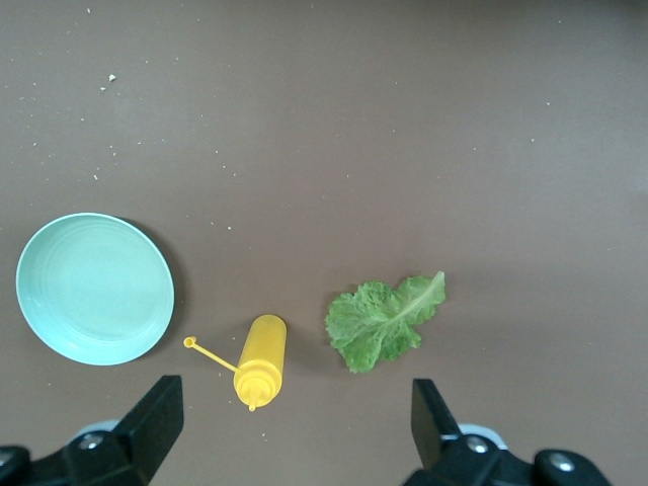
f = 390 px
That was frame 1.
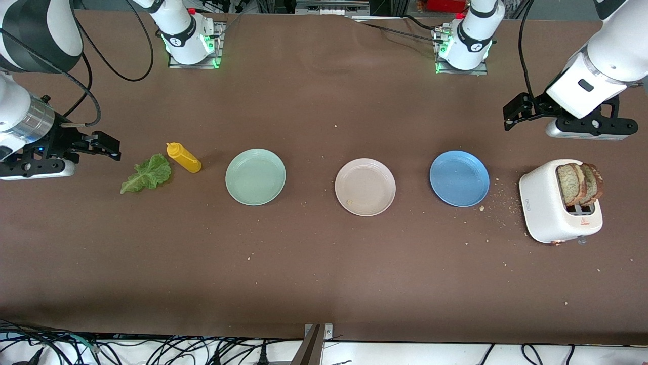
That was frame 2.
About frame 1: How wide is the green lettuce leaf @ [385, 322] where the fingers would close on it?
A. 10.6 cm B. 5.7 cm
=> A
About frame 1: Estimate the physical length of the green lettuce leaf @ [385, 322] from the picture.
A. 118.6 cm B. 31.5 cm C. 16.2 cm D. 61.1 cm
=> C
